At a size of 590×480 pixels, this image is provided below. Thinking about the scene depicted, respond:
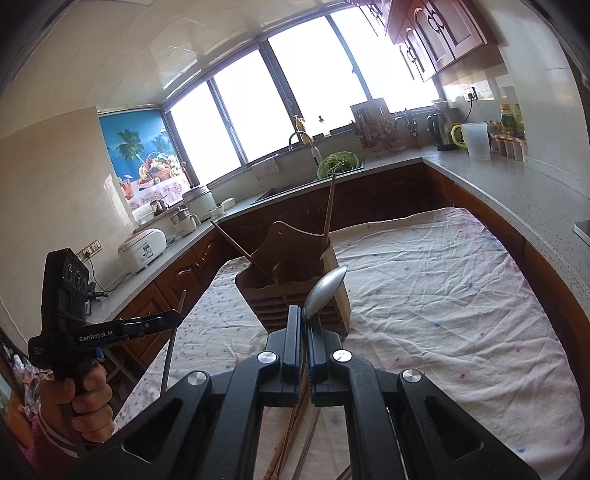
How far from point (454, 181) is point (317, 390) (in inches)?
34.21

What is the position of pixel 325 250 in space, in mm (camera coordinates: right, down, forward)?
(37, -4, 329)

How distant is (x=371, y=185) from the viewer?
47.99 inches

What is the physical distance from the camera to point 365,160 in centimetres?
147.3

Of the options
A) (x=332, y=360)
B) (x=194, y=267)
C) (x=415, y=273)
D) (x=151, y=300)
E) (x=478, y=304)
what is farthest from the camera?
(x=194, y=267)

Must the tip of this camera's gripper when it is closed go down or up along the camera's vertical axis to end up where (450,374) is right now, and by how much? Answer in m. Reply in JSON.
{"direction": "down", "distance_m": 0.111}

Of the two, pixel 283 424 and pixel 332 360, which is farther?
pixel 283 424

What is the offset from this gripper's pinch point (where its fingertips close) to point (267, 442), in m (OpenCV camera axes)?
(-0.043, 0.205, 0.084)

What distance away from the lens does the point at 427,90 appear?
1.312 m

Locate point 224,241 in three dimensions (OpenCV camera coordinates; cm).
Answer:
(-56.4, -9.1, 164.2)

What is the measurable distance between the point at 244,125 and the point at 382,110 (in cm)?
131.6

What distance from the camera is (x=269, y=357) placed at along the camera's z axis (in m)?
0.078

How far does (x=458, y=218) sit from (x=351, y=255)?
0.295 m

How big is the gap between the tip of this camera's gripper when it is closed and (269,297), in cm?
21.9

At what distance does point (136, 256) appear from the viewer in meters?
1.156

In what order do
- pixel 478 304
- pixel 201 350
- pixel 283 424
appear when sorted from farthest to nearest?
pixel 201 350
pixel 478 304
pixel 283 424

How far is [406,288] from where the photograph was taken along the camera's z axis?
0.372m

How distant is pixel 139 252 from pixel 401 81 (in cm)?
236.4

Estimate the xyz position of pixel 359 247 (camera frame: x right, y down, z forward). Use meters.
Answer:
(0.149, -0.014, 0.558)

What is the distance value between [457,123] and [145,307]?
2450 mm

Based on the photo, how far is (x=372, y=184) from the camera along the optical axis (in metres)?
1.212

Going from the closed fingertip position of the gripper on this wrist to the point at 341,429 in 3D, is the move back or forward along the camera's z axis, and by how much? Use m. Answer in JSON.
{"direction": "forward", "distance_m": 0.076}

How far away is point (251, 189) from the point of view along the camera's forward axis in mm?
2031

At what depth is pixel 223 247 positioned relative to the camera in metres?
1.611

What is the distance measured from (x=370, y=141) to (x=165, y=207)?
179.1cm

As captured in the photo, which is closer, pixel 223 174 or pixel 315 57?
pixel 315 57

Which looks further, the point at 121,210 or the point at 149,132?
the point at 149,132
